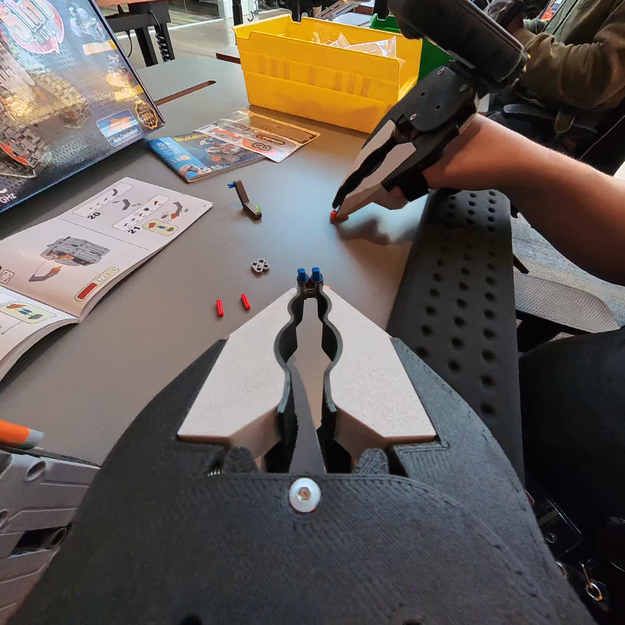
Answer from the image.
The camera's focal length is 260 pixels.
How far away from the viewer does the surface at (619, 247) sit? Reply in plain English. -> Seen from the camera, the surface at (619, 247) lies at a depth of 26.0cm.
What is the depth value of the surface at (311, 223)? Reply in plain English. -> Measured from the camera, the surface at (311, 223) is 31.0cm away.
Answer this for the image: the surface at (391, 121) closer to the camera than the surface at (259, 178)? (yes/no) -> yes
Depth difference? the surface at (292, 151) vs. the surface at (345, 282). Reply in plain English. -> Seen from the camera, the surface at (292, 151) lies further off than the surface at (345, 282) by about 14.9cm.
Depth estimate for the surface at (523, 341), please. Reply in plain English. -> The surface at (523, 341) has a depth from the camera of 44.9cm.
